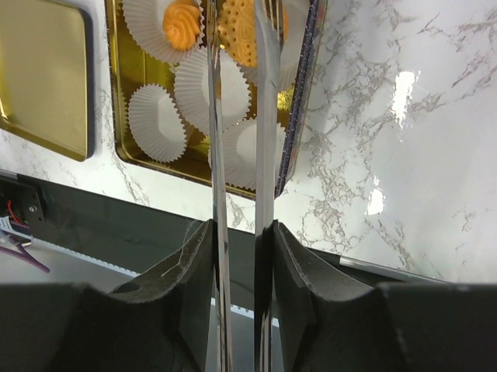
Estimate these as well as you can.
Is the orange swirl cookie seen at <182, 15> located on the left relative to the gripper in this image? Yes.
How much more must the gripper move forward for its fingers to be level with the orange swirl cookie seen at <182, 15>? 19.5 cm.
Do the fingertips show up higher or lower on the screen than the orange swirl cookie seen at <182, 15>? Lower.
